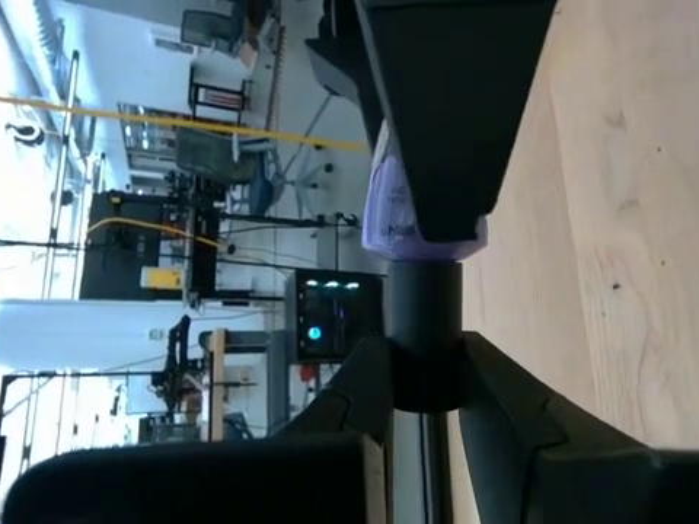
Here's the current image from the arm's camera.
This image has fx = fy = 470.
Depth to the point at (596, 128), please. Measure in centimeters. The depth is 26.3 cm.
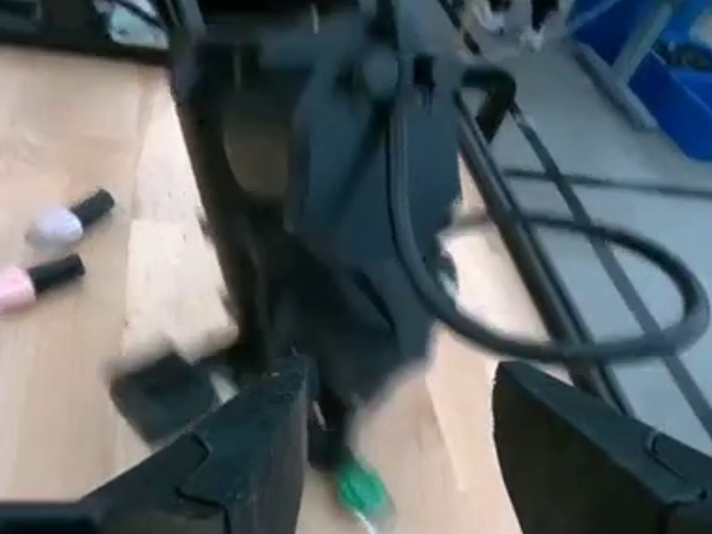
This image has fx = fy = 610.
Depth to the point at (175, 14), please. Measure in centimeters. The depth is 21.8 cm.
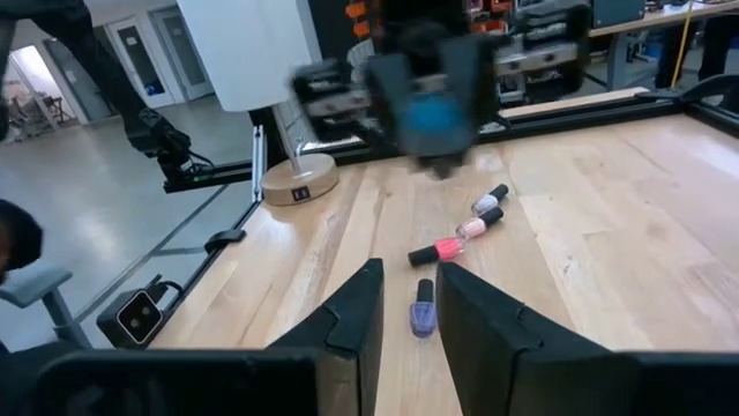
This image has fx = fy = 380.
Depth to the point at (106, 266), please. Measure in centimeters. The depth is 243.2 cm.
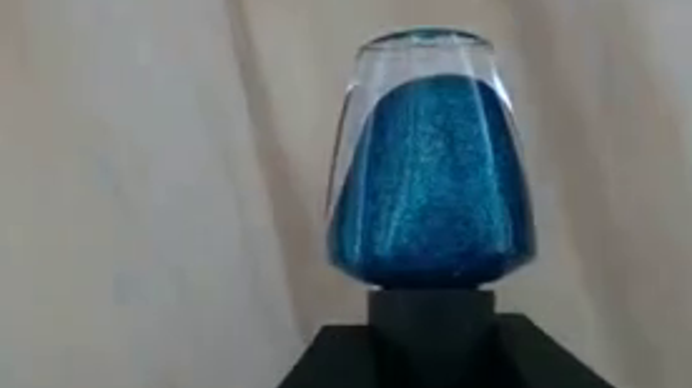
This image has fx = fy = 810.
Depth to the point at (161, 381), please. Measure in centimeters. The depth is 12.9 cm.
